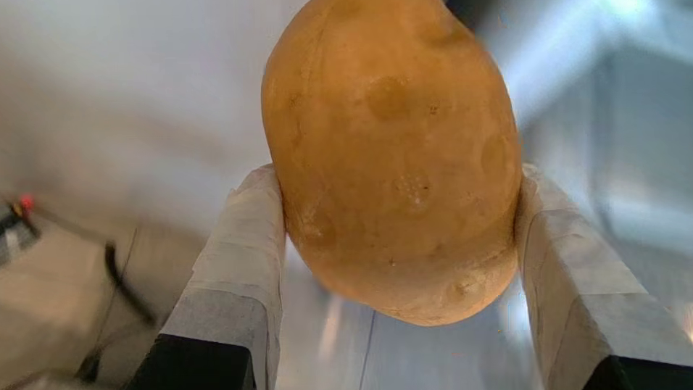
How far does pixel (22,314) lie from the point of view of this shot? 1069 mm.
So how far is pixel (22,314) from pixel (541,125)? 1171 mm.
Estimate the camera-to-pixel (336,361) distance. 1149 mm.
